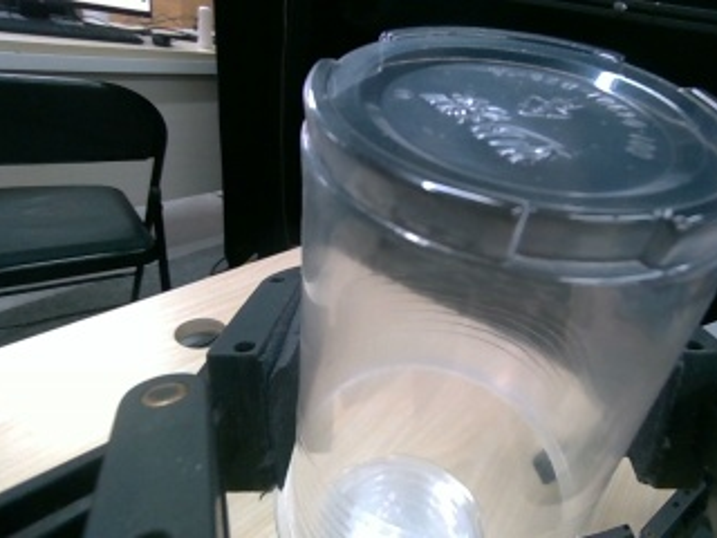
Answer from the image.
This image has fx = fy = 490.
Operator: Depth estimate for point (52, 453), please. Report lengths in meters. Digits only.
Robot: 0.35
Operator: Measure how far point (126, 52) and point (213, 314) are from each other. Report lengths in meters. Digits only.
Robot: 1.27
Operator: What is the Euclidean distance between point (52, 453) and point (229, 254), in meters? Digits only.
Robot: 1.36
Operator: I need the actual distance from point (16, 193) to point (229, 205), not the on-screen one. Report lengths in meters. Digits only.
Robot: 0.55
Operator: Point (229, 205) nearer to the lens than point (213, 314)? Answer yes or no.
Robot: no
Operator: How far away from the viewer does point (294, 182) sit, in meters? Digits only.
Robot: 1.55
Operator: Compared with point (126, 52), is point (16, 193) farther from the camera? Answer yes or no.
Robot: no
